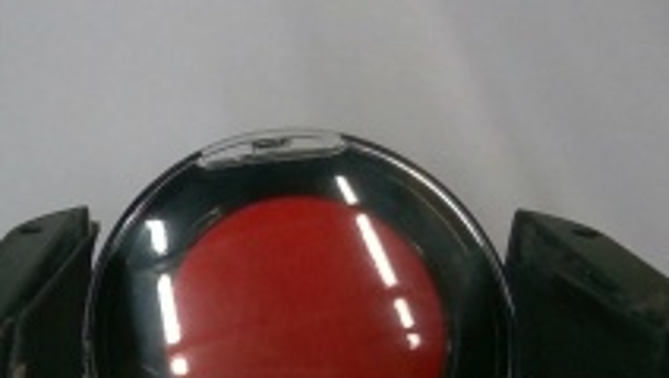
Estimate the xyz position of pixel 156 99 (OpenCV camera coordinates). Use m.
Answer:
(-0.049, -0.025, 0.184)

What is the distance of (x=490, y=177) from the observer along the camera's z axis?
192mm

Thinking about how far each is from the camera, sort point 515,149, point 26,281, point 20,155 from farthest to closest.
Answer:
point 515,149 > point 20,155 > point 26,281

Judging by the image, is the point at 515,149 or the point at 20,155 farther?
the point at 515,149

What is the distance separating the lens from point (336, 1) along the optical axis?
210 mm

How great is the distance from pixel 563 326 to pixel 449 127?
117 mm

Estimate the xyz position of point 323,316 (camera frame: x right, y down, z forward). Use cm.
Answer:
(-0.2, 1.5, 8.3)

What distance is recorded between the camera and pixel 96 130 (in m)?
0.177

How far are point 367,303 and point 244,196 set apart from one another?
0.021 meters

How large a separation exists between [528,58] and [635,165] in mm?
42

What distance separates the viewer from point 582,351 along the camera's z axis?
0.081m

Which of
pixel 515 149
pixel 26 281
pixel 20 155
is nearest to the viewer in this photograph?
pixel 26 281

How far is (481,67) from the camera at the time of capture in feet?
0.681

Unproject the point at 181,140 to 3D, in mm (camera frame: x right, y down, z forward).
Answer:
(-41, -13, 180)

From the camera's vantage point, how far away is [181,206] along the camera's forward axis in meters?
0.087

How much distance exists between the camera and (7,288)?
0.068m

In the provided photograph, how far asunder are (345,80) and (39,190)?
0.089 metres

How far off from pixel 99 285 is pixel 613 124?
16.6cm

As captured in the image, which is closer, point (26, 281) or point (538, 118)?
point (26, 281)

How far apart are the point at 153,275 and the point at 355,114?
117 mm

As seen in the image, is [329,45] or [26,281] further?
[329,45]

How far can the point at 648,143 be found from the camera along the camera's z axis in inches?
8.11

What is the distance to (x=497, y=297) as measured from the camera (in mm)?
88
